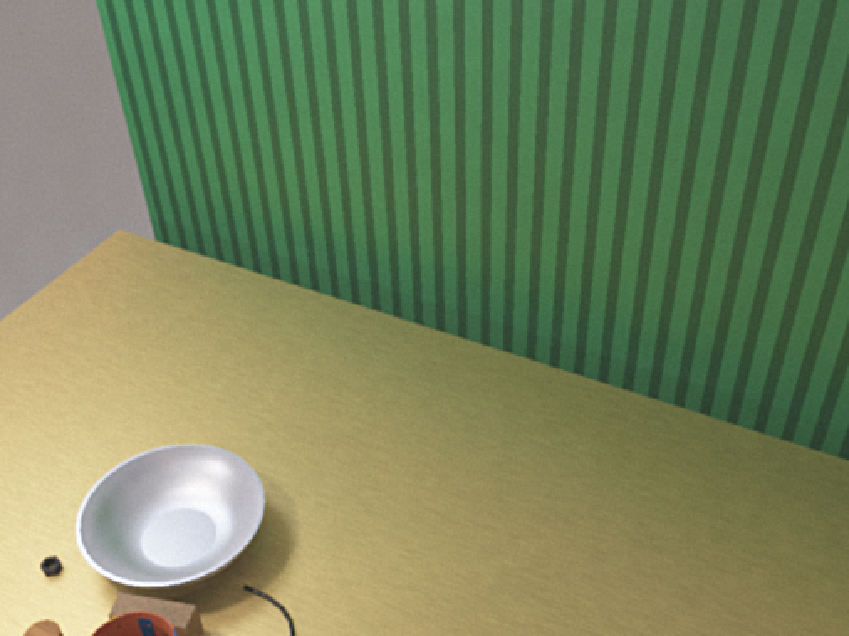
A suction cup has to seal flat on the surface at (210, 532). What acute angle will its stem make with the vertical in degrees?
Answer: 1 degree
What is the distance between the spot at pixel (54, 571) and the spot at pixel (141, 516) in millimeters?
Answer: 107 mm
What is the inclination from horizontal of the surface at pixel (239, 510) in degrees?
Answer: 35 degrees
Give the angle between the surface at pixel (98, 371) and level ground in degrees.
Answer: 0 degrees
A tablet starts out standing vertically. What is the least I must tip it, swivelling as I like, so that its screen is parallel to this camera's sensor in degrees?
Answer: 39 degrees
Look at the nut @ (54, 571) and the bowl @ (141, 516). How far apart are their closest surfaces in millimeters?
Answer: 39 mm
